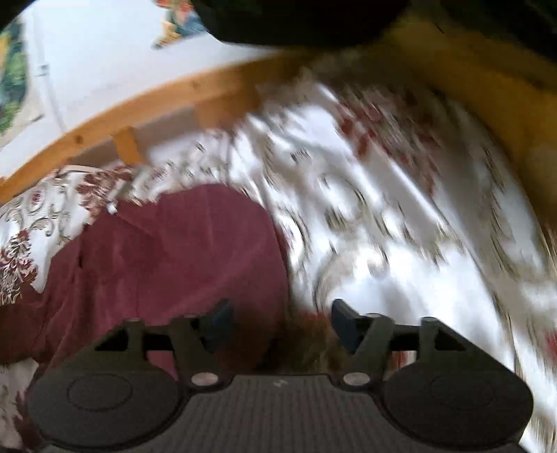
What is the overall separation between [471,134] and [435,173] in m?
0.083

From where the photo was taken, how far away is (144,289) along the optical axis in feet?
0.800

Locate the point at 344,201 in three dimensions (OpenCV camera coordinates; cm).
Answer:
(5.4, -4.1, 22.6)

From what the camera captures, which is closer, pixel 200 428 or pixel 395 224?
pixel 200 428

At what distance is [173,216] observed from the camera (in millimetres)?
289

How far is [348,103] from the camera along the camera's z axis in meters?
0.250

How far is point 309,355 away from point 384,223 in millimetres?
121

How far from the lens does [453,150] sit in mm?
226

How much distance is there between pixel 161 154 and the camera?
1.565 feet

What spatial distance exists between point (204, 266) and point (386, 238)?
16.6 cm

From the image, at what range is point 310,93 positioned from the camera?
0.973ft

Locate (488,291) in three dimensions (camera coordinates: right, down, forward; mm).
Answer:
(133, 28, 129)

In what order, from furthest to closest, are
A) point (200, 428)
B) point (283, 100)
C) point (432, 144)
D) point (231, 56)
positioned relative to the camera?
point (231, 56) → point (283, 100) → point (432, 144) → point (200, 428)

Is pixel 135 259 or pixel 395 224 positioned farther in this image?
pixel 135 259

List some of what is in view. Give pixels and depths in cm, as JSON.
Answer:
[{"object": "bedspread", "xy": [400, 227], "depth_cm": 20.1}, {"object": "pale wooden bed rail", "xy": [146, 108], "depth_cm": 39.6}, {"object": "garment", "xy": [174, 254], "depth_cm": 26.1}]

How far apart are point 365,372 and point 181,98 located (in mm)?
497

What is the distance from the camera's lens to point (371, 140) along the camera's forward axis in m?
0.220

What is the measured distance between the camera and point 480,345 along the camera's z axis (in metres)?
0.110
